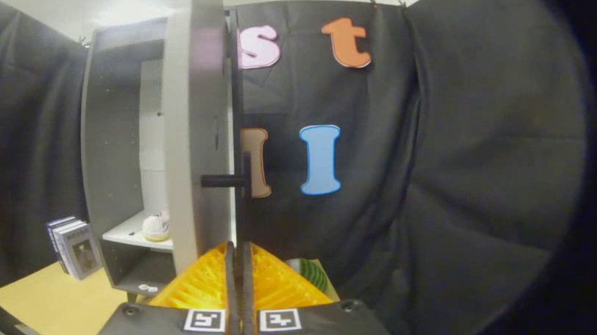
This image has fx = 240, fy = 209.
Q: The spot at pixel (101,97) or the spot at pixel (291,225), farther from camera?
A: spot at pixel (291,225)
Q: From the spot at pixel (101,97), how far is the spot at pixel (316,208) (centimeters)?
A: 95.4
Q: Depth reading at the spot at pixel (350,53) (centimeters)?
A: 96.2
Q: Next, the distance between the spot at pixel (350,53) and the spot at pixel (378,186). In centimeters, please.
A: 69.5
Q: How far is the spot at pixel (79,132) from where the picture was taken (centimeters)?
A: 82.8
